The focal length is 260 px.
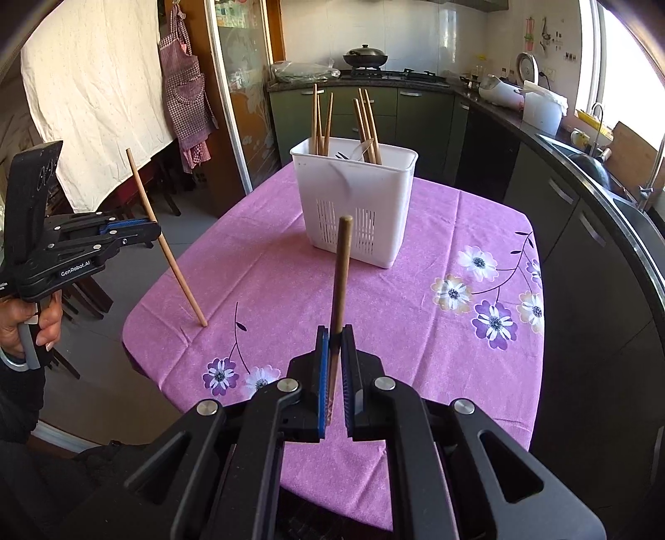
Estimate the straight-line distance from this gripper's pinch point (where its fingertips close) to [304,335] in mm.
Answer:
177

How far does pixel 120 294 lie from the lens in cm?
131.0

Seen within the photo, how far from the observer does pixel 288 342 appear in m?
0.294

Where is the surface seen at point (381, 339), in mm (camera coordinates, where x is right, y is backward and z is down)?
(59, -289, 76)

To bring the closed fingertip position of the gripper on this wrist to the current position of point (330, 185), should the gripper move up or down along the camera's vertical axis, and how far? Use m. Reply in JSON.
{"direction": "up", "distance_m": 0.140}

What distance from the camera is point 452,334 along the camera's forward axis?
0.283m

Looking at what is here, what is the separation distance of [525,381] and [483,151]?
1261mm

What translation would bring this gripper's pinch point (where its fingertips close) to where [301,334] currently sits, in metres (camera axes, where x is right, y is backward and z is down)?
(-0.035, -0.171, 0.036)

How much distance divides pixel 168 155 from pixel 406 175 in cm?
240.9

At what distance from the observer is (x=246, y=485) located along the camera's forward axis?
40 mm

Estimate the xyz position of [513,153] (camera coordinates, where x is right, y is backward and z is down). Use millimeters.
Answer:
(750, -762, -492)

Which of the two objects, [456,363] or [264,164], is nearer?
[456,363]

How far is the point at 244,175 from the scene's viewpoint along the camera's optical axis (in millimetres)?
1333

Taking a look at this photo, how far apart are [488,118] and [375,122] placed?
0.831 meters

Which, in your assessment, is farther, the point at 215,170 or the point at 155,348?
the point at 215,170

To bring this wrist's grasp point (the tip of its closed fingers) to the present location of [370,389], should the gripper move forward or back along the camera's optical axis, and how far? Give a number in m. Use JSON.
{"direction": "back", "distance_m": 0.049}

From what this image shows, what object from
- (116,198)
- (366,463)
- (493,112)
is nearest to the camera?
(366,463)

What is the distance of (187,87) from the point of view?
87.2cm

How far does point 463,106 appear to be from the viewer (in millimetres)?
1171

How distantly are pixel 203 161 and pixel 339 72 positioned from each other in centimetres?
111.2

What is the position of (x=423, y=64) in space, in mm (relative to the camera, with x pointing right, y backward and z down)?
(768, -1480, -1738)

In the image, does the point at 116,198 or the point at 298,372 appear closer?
the point at 298,372

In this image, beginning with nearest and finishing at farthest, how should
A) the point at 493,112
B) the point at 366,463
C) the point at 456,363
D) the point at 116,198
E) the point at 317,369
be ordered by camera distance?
the point at 317,369 → the point at 366,463 → the point at 456,363 → the point at 493,112 → the point at 116,198

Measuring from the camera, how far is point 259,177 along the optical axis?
156.7cm

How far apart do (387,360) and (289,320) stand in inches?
5.08

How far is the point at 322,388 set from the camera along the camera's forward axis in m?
0.083

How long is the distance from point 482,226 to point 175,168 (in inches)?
98.28
